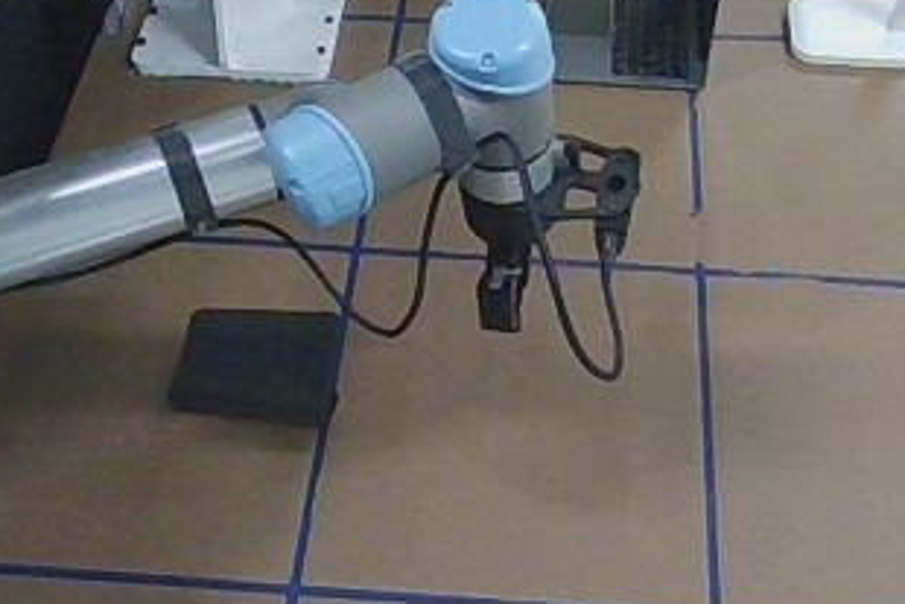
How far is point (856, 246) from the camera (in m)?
1.26
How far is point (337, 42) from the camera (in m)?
1.44
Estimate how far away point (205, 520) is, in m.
1.06
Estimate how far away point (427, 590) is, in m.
1.02
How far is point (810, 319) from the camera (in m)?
1.20
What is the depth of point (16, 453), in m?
1.11
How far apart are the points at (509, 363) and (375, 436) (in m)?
0.17
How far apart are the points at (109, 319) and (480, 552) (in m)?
0.49
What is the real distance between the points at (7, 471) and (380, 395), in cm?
38.3
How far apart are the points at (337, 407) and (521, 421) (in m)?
0.19
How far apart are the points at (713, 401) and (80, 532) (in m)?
0.65
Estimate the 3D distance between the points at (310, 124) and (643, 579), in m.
0.59
